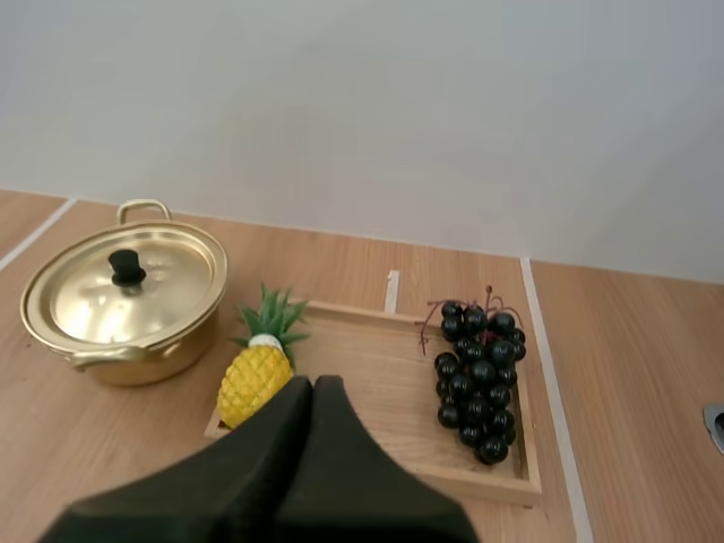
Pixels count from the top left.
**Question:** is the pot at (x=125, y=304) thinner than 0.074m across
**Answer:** no

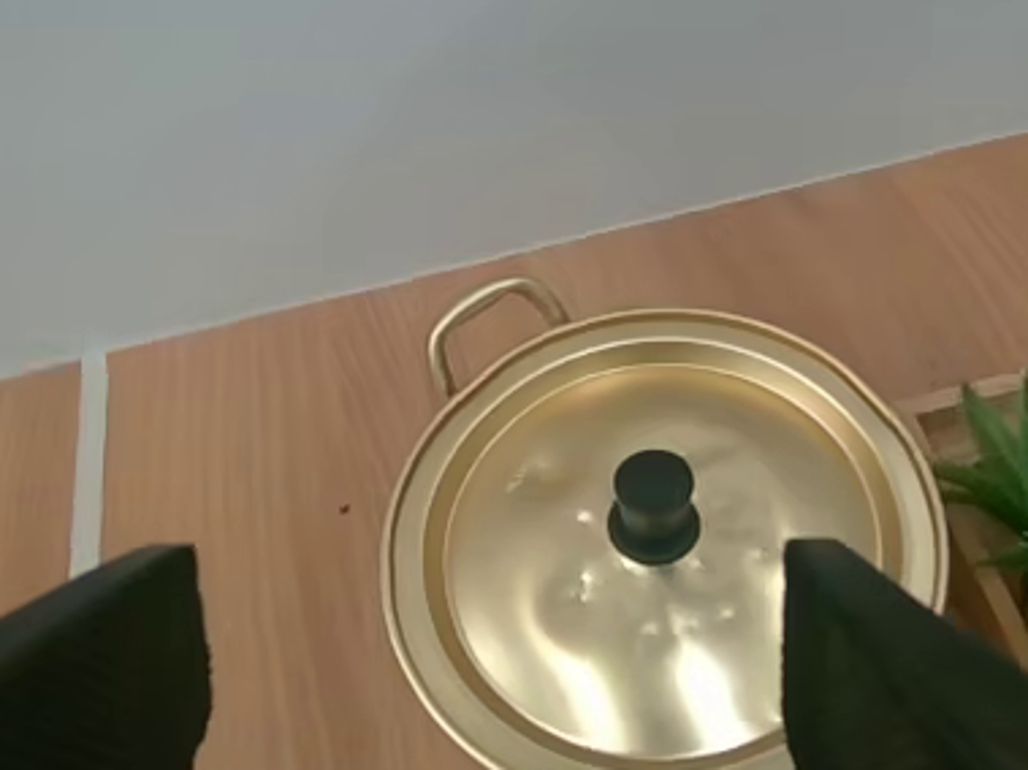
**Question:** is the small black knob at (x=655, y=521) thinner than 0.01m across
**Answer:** no

